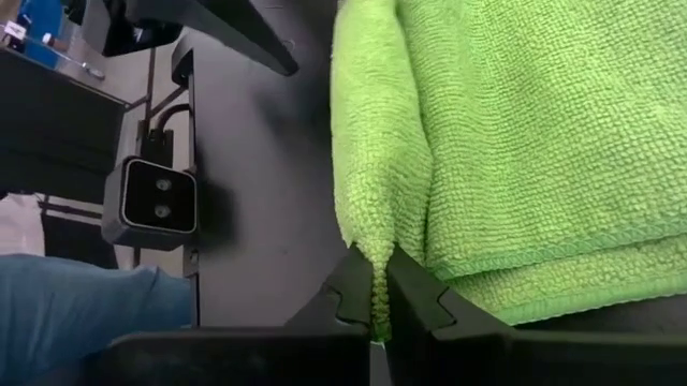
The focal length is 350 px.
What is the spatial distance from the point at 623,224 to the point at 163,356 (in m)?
0.12

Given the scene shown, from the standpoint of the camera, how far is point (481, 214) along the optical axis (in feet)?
0.38

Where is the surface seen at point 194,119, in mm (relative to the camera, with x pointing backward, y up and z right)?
(-271, 59, -116)

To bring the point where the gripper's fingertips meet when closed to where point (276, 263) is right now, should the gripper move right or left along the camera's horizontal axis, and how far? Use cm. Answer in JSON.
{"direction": "left", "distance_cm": 4.6}

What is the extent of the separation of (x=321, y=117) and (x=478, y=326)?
0.15 m

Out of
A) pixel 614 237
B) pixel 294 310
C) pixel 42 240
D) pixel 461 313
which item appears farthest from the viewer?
pixel 42 240

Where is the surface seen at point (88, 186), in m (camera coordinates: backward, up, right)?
(-2.379, 0.061, -1.756)

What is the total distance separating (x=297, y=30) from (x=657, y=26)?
18.2 cm

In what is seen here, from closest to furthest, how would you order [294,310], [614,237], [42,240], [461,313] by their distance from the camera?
[461,313] < [614,237] < [294,310] < [42,240]

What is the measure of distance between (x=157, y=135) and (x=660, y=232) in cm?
27.1

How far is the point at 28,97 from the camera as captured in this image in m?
2.24

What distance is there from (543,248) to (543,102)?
0.05 meters

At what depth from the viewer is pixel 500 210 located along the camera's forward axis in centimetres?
11.6

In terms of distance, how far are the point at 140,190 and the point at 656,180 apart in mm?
233

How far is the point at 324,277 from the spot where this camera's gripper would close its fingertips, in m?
0.06

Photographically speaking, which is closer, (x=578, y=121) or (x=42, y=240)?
(x=578, y=121)

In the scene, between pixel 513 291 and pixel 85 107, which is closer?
pixel 513 291

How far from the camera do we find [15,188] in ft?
6.89

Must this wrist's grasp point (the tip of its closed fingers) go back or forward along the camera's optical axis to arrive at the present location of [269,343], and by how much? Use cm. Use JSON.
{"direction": "back", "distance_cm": 7.4}

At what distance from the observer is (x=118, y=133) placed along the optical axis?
259.0 centimetres

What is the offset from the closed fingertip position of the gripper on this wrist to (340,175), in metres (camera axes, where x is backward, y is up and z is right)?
(-0.005, 0.025, -0.011)

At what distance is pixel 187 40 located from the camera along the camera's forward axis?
31.4 cm

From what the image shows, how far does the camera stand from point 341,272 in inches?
3.20

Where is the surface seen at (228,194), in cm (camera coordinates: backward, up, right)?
(-22.4, 0.0, -7.4)

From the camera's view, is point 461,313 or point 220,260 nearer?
point 461,313

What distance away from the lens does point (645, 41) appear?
11.3 centimetres

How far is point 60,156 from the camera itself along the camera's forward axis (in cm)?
229.7
